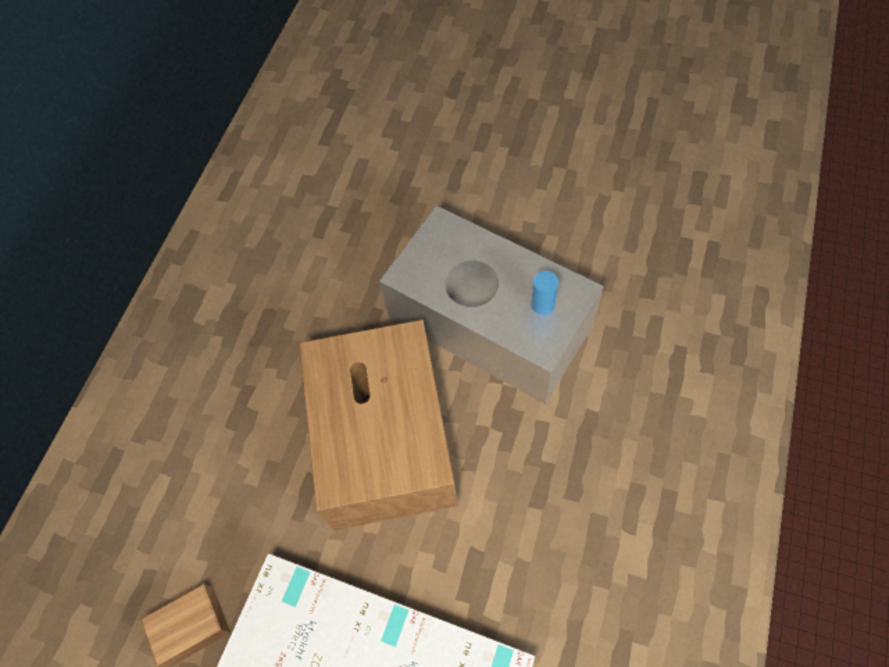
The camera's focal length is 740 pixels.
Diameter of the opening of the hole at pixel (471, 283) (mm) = 37
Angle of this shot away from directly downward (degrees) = 27
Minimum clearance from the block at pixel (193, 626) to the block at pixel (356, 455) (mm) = 85
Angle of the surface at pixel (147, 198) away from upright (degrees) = 0
